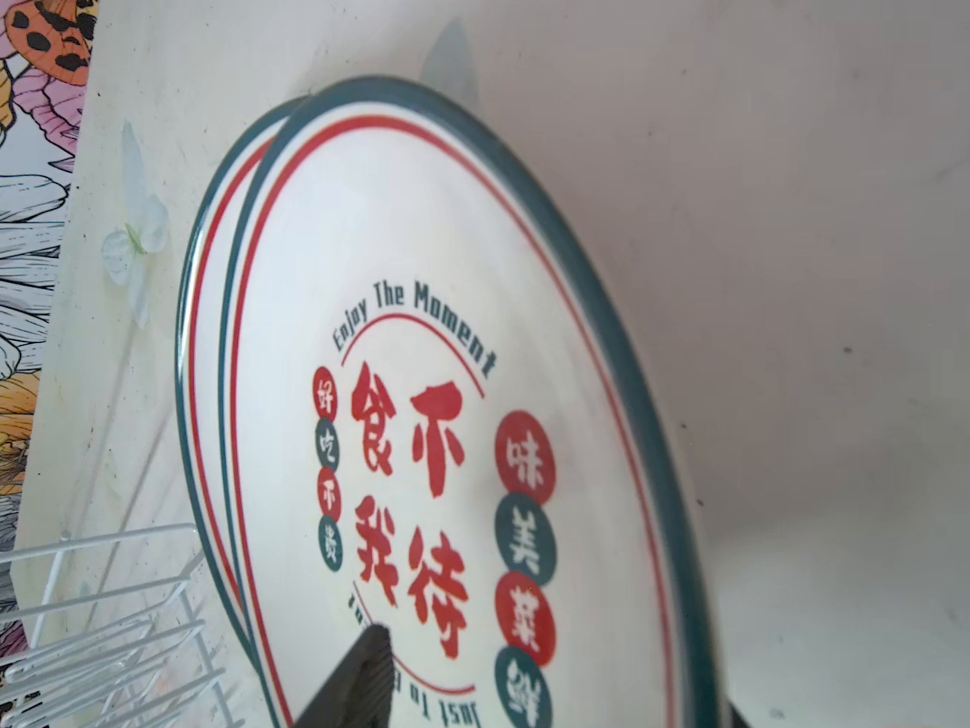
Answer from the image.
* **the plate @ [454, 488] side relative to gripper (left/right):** left
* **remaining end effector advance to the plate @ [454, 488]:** 4.5 centimeters
